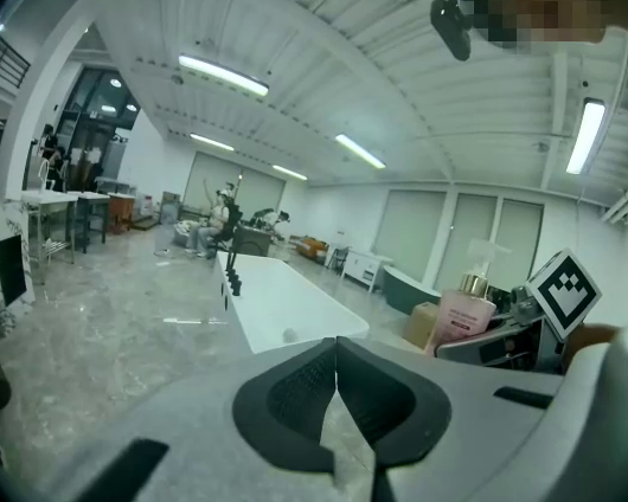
Query: What is the distance between the camera and pixel (197,304) (feet)?
Result: 5.5 feet
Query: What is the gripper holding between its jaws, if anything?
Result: Nothing, it's empty.
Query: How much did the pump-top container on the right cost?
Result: The photo can't tell us what it cost.
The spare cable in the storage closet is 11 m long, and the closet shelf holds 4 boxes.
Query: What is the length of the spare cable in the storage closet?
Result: The spare cable is 11 m long.
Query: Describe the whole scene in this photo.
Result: A wide-angle view shows a large indoor room with a shiny stone-like floor, a white ribbed ceiling and long bright lights. Black gripper jaws are in the foreground near a white table, with a pump-top container and a black-and-white patterned marker to the right. Farther back there are people, desks and covered windows.
Query: Next: the bottle located at (463,316) or the spot located at (289,301), which is closer to the camera?
Result: the bottle
